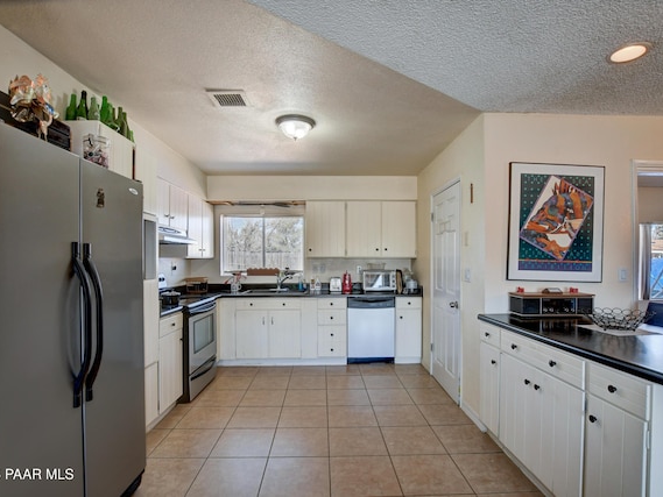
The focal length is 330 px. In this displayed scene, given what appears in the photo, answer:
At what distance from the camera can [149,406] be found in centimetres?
244

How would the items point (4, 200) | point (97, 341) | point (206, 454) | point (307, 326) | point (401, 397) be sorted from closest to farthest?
point (4, 200)
point (97, 341)
point (206, 454)
point (401, 397)
point (307, 326)

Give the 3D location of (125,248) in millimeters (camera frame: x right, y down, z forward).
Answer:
(-1065, 0, 1679)

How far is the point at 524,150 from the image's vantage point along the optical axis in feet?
8.03

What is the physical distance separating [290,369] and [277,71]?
3223 mm

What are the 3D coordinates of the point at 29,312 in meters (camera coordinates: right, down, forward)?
(-1.06, 0.22, 1.14)

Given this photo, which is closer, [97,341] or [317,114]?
[97,341]

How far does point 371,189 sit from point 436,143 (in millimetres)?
1385

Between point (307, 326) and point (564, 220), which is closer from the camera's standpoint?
point (564, 220)

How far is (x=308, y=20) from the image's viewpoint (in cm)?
151

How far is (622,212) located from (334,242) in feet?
9.57

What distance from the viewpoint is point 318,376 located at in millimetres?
3691

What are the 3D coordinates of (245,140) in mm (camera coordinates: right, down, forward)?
(-807, -1012, 3046)

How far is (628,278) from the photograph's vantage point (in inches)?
96.7

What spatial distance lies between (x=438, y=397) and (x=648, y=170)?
2532mm

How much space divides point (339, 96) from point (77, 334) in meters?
1.98

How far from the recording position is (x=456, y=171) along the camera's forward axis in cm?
302

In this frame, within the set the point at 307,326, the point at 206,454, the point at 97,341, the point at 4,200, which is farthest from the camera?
the point at 307,326

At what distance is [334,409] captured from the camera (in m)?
2.87

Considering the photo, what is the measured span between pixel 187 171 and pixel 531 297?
356cm

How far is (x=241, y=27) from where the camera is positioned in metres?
1.56

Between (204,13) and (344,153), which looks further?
(344,153)

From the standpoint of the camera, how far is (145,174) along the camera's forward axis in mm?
2365
